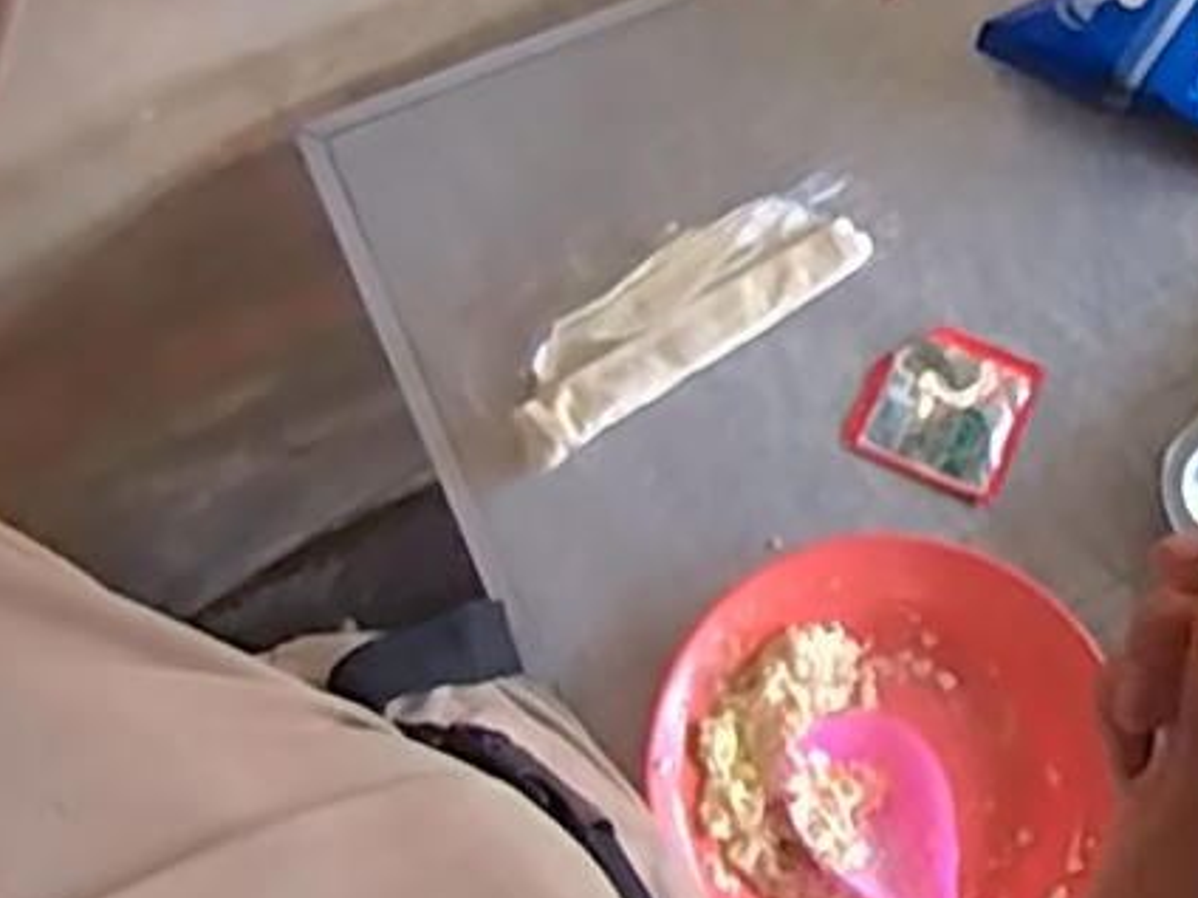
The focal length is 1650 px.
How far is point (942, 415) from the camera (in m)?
0.811
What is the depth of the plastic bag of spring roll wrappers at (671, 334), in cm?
81.0
